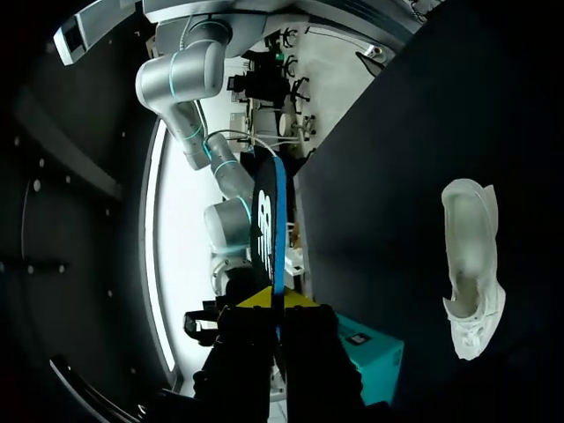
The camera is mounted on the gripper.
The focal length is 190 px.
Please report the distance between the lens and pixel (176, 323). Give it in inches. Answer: 97.9 inches.
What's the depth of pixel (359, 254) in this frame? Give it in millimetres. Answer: 503 millimetres.
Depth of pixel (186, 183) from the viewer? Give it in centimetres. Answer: 302.2 centimetres.
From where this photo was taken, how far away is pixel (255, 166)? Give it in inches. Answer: 73.7 inches.
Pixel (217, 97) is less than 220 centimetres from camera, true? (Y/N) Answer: N.
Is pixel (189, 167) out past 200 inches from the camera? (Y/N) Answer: N.
